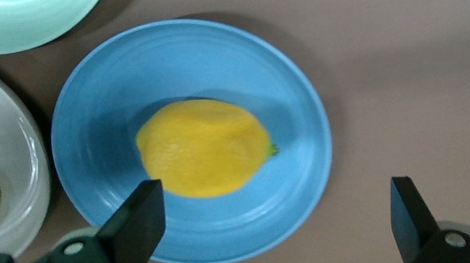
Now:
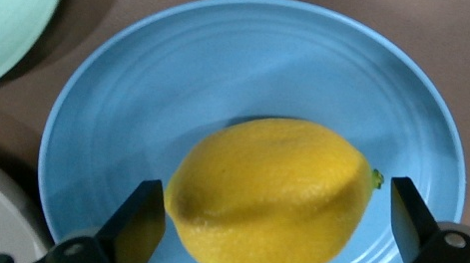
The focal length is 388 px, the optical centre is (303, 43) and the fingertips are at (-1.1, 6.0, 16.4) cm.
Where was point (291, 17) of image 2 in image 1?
[238, 39]
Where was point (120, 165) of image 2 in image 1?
[108, 115]
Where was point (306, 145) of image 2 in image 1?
[231, 118]
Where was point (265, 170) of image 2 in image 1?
[202, 126]
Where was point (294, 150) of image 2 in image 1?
[223, 119]
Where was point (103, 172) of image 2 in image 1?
[96, 117]
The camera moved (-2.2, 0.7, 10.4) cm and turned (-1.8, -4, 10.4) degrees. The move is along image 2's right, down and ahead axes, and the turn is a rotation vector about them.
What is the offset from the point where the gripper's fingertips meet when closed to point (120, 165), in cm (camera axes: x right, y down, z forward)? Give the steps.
In image 1: (108, 115)
Lens distortion: small
Corrected for the turn = (108, 115) rotated by (1.8, 4, -10.4) degrees = (156, 131)
Shift in x = 156 - 120 = 36 px
Pixels from centre = 156 - 303 = -147 px
Depth = (focal length * move right - pixels from centre * move ahead) / shift = (388 * (-2.2) - (-147) * 10.4) / 36 = (-853.6 - (-1528.8)) / 36 = 675.2 / 36 = 18.8 cm
Right of the camera ≈ -9.0 cm
Down from the camera ≈ 6.0 cm
Offset = (right, down, depth) - fingertips = (-9.0, 6.0, 18.8) - (-1.1, 6.0, 16.4) = (-7.9, 0.0, 2.4) cm
Between the fingers? no
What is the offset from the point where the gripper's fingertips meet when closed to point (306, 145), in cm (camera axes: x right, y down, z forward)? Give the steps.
In image 1: (231, 118)
Lens distortion: small
Corrected for the turn = (231, 118) rotated by (1.8, 4, -10.4) degrees = (272, 114)
Shift in x = 272 - 306 = -34 px
Pixels from centre = 272 - 303 = -31 px
Depth = (focal length * move right - pixels from centre * move ahead) / shift = (388 * (-2.2) - (-31) * 10.4) / (-34) = (-853.6 - (-322.4)) / (-34) = -531.2 / (-34) = 15.6 cm
Right of the camera = (x - centre x) * depth / focal length = (306 - 303) * 15.6 / 388 = 0.1 cm
Down from the camera = (y - centre y) * depth / focal length = (145 - 43) * 15.6 / 388 = 4.1 cm
Offset = (right, down, depth) - fingertips = (0.1, 4.1, 15.6) - (-1.1, 6.0, 16.4) = (1.2, -1.9, -0.8) cm
Between the fingers? no
